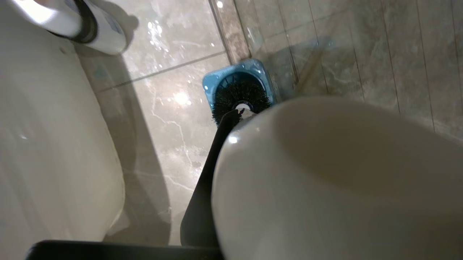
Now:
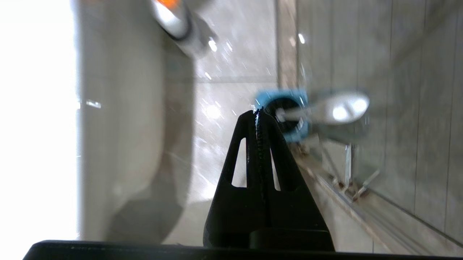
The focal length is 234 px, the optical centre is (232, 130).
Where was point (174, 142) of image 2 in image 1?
[133, 158]
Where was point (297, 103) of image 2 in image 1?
[252, 75]
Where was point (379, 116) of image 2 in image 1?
[348, 59]
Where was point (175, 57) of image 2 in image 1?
[95, 59]
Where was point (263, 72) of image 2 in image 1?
[207, 46]
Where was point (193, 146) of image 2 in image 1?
[157, 155]
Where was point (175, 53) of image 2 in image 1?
[94, 55]
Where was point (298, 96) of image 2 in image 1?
[250, 66]
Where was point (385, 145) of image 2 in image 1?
[361, 88]
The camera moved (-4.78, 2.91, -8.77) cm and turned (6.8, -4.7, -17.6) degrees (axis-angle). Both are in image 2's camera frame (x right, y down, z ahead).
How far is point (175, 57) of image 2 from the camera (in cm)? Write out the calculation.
In image 1: (95, 59)
Lens distortion: small
Without the rotation = (95, 59) rotated by (-6.8, 4.7, 17.6) degrees = (145, 58)
Shift in x = 145 - 175 = -30 px
Pixels from centre = 145 - 232 = -87 px
Depth = (focal length * move right - pixels from centre * move ahead) / shift = (234 * (-4.78) - (-87) * (-8.77)) / (-30) = (-1118.52 - 762.99) / (-30) = -1881.51 / (-30) = 62.7 cm
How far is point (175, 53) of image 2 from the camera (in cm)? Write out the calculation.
In image 1: (94, 55)
Lens distortion: small
Without the rotation = (94, 55) rotated by (-6.8, 4.7, 17.6) degrees = (145, 54)
Shift in x = 145 - 175 = -30 px
Pixels from centre = 145 - 232 = -87 px
Depth = (focal length * move right - pixels from centre * move ahead) / shift = (234 * (-4.78) - (-87) * (-8.77)) / (-30) = (-1118.52 - 762.99) / (-30) = -1881.51 / (-30) = 62.7 cm
